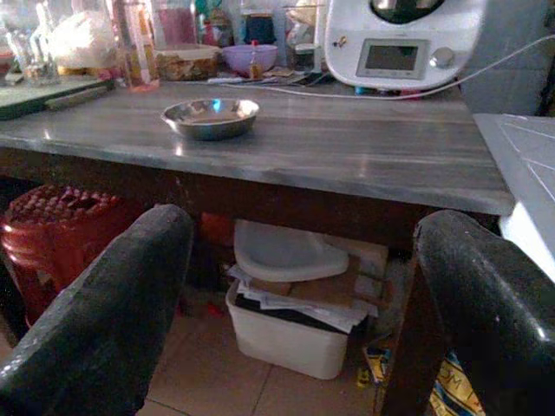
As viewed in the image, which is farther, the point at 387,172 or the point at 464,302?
the point at 387,172

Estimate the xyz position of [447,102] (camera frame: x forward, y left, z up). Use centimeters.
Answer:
(62.3, -29.6, 17.5)

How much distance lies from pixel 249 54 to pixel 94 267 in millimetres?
849

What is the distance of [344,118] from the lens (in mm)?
549

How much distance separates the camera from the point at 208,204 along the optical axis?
0.473 m

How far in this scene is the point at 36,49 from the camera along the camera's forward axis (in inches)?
27.88

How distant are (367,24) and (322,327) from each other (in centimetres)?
64.5

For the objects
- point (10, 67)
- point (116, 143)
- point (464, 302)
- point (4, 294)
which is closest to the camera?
point (464, 302)

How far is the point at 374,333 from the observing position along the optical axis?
33.50 inches

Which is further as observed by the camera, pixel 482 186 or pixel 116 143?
pixel 116 143

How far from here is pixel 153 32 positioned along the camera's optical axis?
77.5cm

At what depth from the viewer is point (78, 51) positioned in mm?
786

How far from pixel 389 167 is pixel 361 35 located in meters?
0.424

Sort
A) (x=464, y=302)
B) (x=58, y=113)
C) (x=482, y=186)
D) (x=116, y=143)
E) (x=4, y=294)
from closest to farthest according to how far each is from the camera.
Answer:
1. (x=464, y=302)
2. (x=482, y=186)
3. (x=116, y=143)
4. (x=58, y=113)
5. (x=4, y=294)

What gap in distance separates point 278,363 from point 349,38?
79.8cm

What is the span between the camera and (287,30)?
36.34 inches

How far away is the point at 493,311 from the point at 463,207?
0.304 metres

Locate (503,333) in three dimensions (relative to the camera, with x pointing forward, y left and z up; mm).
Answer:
(65, -41, -24)

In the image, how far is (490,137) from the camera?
1.569 ft

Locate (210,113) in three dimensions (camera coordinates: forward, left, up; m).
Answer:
(0.531, 0.104, 0.134)

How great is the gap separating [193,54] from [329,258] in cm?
58.2

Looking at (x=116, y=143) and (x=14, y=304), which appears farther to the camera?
(x=14, y=304)

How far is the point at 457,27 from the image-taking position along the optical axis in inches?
25.18
